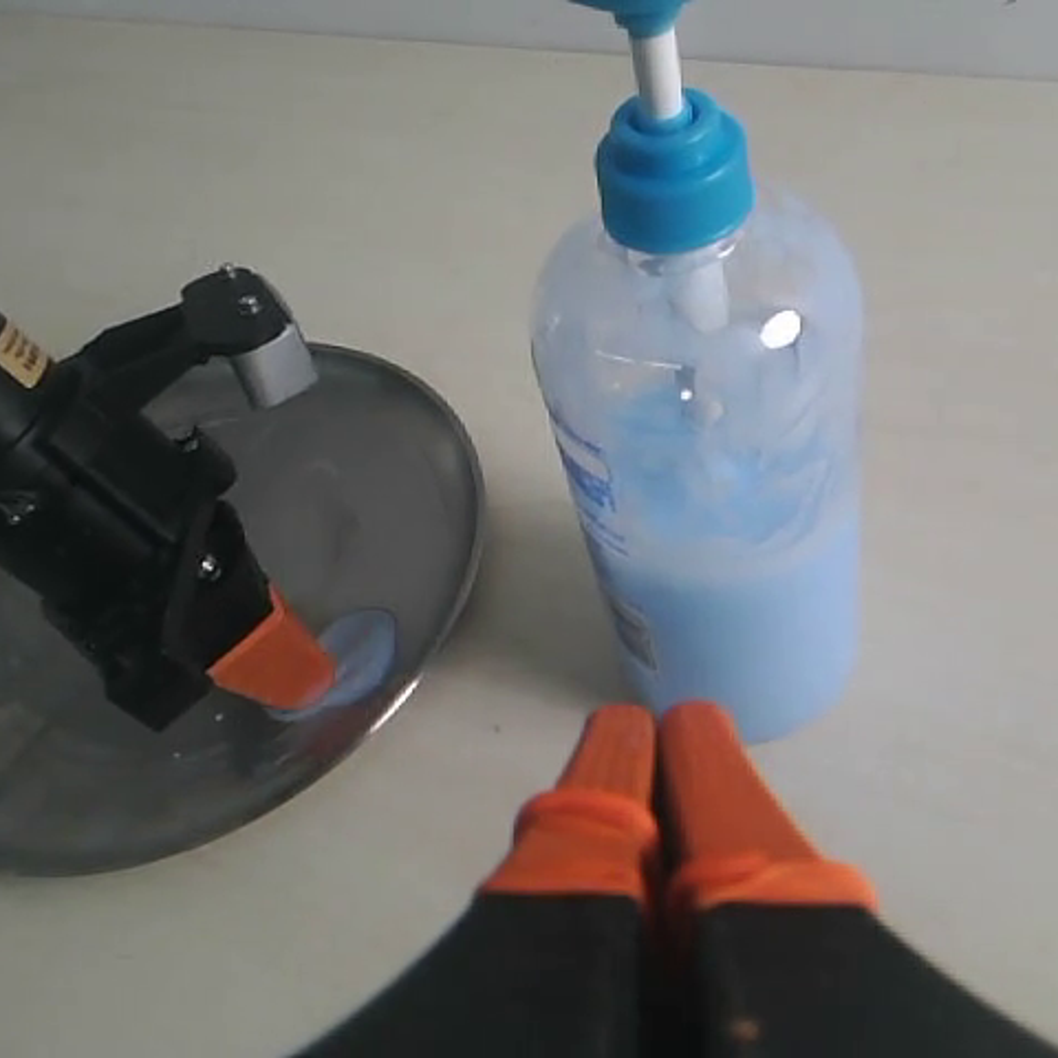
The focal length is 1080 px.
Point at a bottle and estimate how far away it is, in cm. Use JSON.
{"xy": [702, 441], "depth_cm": 26.3}
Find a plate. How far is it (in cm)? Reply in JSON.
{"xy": [406, 463], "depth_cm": 48.2}
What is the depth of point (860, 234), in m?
0.550
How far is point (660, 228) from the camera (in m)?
0.241
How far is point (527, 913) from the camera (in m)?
0.078
